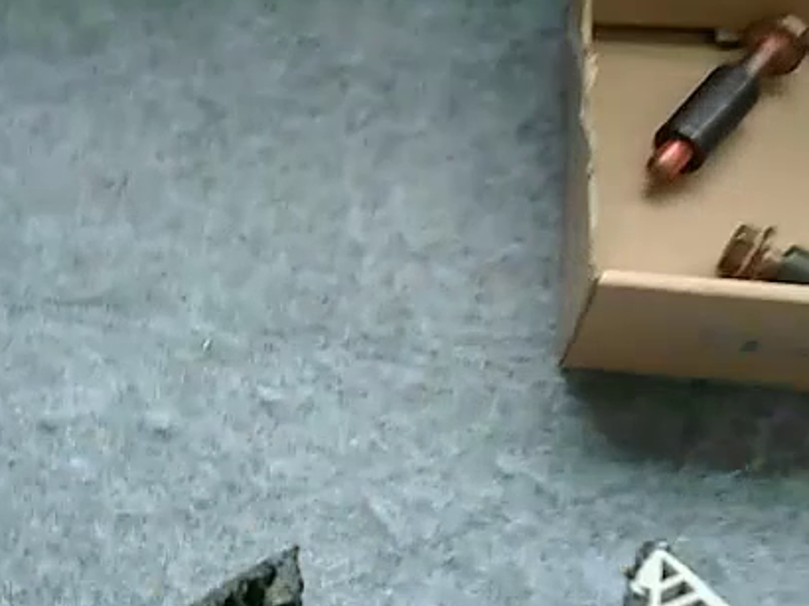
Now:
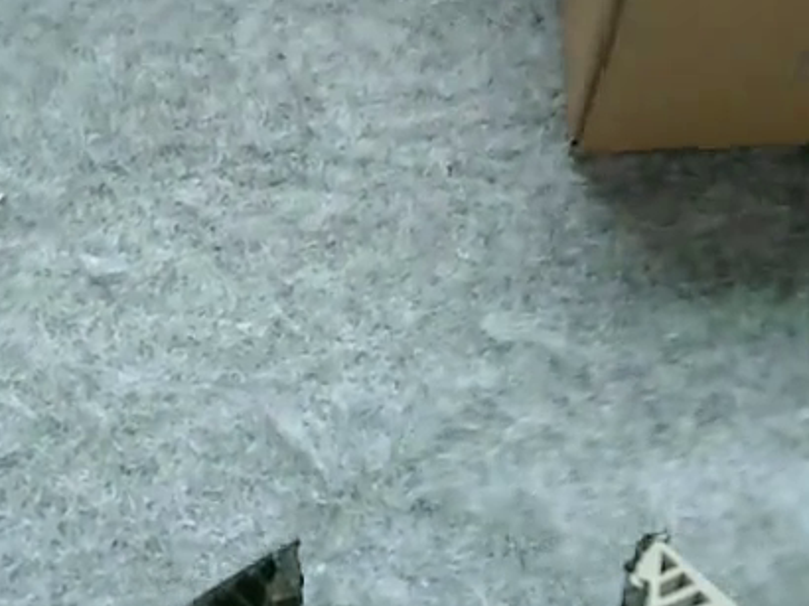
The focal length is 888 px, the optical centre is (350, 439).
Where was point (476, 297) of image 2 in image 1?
[494, 444]
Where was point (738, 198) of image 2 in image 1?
[655, 404]
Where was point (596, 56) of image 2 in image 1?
[576, 323]
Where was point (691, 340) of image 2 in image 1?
[620, 487]
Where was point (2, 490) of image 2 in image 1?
[198, 526]
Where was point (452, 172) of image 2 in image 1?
[487, 366]
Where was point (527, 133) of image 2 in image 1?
[535, 348]
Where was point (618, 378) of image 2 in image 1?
[574, 503]
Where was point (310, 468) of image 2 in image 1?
[386, 534]
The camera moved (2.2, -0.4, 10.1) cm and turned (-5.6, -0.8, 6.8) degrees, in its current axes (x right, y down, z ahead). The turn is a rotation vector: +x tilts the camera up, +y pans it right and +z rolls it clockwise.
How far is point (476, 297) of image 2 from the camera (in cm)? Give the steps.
Match in image 1: (494, 444)
Lens distortion: small
Corrected for the turn = (494, 444) rotated by (5.6, 0.8, -6.8) degrees = (502, 339)
Disparity in y = 339 - 297 = 42 px
Pixels from centre = 339 - 439 = -100 px
Depth = (focal length * move down - pixels from centre * move ahead) / disparity = (888 * (-0.4) - (-100) * 10.1) / 42 = (-355.2 - (-1010)) / 42 = 654.8 / 42 = 15.6 cm
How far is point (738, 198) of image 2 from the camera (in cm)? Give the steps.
Match in image 1: (655, 404)
Lens distortion: small
Corrected for the turn = (655, 404) rotated by (5.6, 0.8, -6.8) degrees = (661, 279)
Disparity in y = 279 - 198 = 81 px
Pixels from centre = 279 - 439 = -160 px
Depth = (focal length * move down - pixels from centre * move ahead) / disparity = (888 * (-0.4) - (-160) * 10.1) / 81 = (-355.2 - (-1616)) / 81 = 1260.8 / 81 = 15.6 cm
